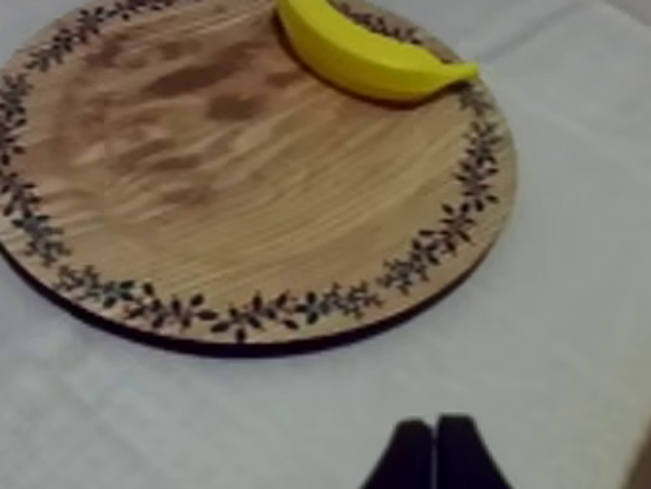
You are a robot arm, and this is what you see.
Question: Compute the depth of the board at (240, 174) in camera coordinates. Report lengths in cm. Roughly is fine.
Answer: 39 cm

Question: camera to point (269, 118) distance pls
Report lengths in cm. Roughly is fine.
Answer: 42 cm

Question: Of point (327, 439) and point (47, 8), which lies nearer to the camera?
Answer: point (327, 439)

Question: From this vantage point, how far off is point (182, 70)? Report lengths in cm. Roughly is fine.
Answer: 45 cm

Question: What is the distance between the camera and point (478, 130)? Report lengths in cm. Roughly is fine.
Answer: 43 cm

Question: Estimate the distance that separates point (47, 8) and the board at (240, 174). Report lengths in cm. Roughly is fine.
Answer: 21 cm

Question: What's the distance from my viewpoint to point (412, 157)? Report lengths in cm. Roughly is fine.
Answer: 42 cm

